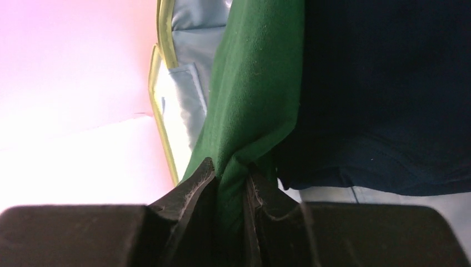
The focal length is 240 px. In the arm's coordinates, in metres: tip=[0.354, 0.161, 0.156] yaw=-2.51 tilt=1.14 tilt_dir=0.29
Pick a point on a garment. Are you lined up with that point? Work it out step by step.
Garment: at (380, 136)
Where the gripper would land if it went straight down: (338, 129)
Gap right in the image ~ 0.028 m
Gap up in the image ~ 0.008 m, after correcting for the viewing angle (in raw pixels, the point is below the landing spot)
Image right, in the arm's axes = (cos(yaw), sin(yaw)) = (cos(-2.51), sin(-2.51)) = (-0.807, -0.590)
Image up, in the arm's axes = (-sin(yaw), cos(yaw)) = (0.590, -0.807)
Move = gap right * image right + gap up * image up = 0.028 * (-0.807, -0.590) + 0.008 * (0.590, -0.807) = (-0.018, -0.023) m
New position = tip + move = (0.354, 0.161) + (-0.018, -0.023) = (0.336, 0.138) m
Distance to move = sqrt((-0.018)**2 + (-0.023)**2) = 0.029 m
Lined up (within 0.02 m)? 0.029 >= 0.02, so no
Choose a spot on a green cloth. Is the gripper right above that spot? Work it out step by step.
Green cloth: at (257, 67)
Where the gripper would land if it went straight down: (338, 129)
Gap right in the image ~ 0.001 m
Gap up in the image ~ 0.057 m
Image right, in the arm's axes = (cos(yaw), sin(yaw)) = (cos(-2.51), sin(-2.51)) = (-0.807, -0.590)
Image up, in the arm's axes = (-sin(yaw), cos(yaw)) = (0.590, -0.807)
Move = gap right * image right + gap up * image up = 0.001 * (-0.807, -0.590) + 0.057 * (0.590, -0.807) = (0.033, -0.047) m
New position = tip + move = (0.354, 0.161) + (0.033, -0.047) = (0.387, 0.114) m
Distance to move = sqrt(0.033**2 + (-0.047)**2) = 0.057 m
Lined up (within 0.02 m)? 0.057 >= 0.02, so no
